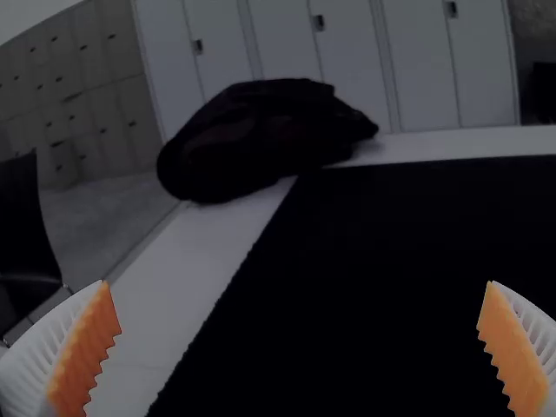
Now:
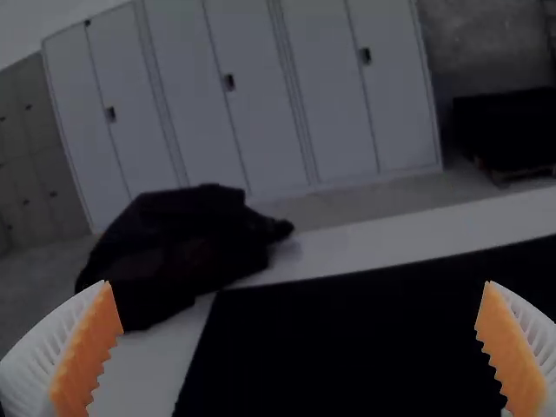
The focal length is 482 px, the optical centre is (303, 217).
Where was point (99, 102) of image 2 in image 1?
[186, 34]
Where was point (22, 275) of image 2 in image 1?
[91, 201]
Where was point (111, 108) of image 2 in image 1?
[198, 40]
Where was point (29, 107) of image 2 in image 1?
[112, 36]
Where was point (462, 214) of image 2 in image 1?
[538, 131]
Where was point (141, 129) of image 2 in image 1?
[228, 64]
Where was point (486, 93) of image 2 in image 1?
out of view
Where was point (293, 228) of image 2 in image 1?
[377, 129]
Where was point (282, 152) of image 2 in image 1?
[368, 95]
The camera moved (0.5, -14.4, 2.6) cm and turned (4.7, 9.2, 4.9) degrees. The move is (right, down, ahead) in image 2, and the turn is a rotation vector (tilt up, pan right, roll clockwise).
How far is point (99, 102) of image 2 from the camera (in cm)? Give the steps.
In image 1: (186, 34)
Lens distortion: too large to triangulate
Depth ≈ 315.9 cm
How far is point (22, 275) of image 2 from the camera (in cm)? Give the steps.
In image 1: (91, 201)
Lens distortion: too large to triangulate
Depth ≈ 306.9 cm
